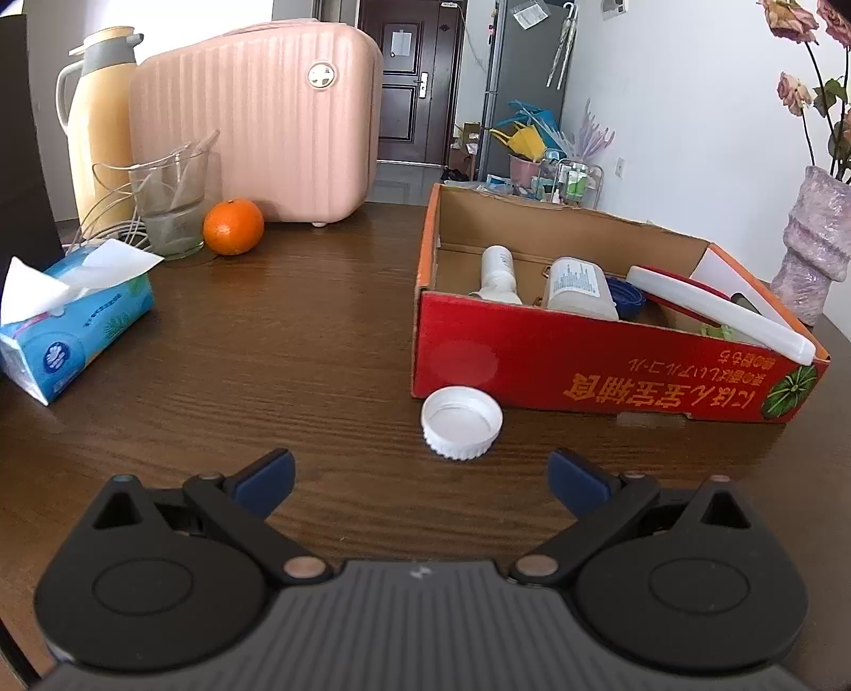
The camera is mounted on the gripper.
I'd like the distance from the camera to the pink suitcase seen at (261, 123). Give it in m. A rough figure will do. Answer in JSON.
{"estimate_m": 0.34}
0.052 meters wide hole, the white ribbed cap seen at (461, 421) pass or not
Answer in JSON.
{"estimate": true}
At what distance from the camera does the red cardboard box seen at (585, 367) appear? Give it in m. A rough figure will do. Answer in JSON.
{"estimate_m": 0.20}
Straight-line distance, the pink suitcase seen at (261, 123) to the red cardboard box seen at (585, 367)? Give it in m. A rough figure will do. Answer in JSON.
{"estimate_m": 0.38}
